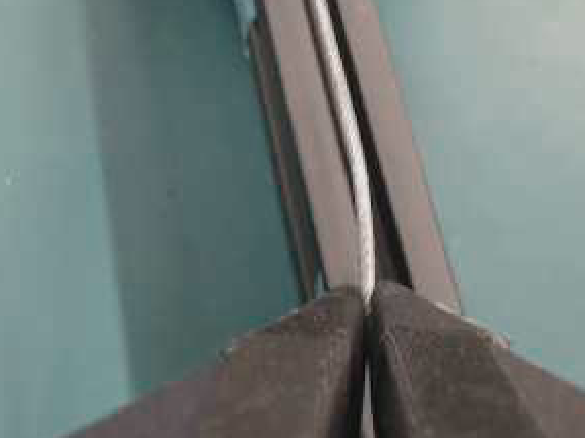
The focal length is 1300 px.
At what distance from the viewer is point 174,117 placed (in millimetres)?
253

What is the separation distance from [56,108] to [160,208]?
0.099 feet

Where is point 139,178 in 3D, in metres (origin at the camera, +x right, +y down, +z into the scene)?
(-0.028, -0.008, 0.243)

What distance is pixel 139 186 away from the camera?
242 millimetres

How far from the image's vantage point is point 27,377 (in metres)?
0.125

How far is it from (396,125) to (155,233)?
5.2cm

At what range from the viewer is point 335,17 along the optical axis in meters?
0.226

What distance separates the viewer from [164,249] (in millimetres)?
234

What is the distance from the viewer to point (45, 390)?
0.122 m

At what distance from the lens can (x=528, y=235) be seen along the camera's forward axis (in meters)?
0.249

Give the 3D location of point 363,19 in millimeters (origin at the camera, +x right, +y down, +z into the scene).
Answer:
(12, -34, 224)

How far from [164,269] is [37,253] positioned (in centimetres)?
2.2

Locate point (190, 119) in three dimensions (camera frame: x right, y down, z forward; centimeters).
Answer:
(-2.0, -1.9, 25.3)

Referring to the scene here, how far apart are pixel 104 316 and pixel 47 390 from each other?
0.102m

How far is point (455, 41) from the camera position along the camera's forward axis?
0.277m

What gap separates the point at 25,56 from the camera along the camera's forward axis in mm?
257
